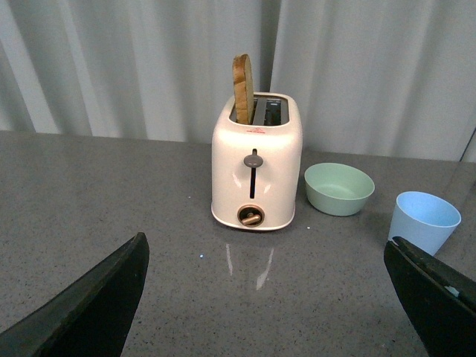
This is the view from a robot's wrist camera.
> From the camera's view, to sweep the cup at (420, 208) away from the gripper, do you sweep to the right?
yes
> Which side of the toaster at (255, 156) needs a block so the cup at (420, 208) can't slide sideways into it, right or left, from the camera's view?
right
